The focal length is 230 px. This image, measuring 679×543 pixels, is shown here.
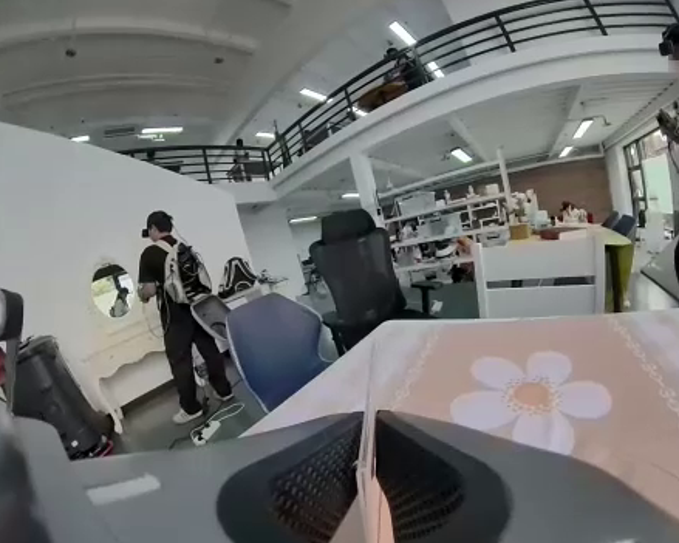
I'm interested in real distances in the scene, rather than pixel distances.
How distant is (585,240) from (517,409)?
52.5 cm

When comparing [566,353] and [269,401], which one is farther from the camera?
[269,401]

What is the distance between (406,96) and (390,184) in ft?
4.293

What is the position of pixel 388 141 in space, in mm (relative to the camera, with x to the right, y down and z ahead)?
(699, -1987, 3316)

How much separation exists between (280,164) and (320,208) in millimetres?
1943

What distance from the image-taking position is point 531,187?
4959 mm

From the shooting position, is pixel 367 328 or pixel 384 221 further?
pixel 384 221

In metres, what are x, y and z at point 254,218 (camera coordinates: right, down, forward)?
(-2.205, -1.372, 6.014)

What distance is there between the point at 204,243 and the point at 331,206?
4.748 metres

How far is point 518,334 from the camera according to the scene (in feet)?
0.995

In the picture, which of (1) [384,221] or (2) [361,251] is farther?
(1) [384,221]

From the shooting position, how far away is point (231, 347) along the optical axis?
0.794 meters

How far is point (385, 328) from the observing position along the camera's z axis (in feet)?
1.670

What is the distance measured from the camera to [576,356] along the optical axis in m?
0.200

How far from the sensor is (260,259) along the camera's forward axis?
5.949m

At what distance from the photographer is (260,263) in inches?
233.03

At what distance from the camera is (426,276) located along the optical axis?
4084mm

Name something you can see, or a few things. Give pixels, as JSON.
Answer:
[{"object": "card", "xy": [367, 508]}]
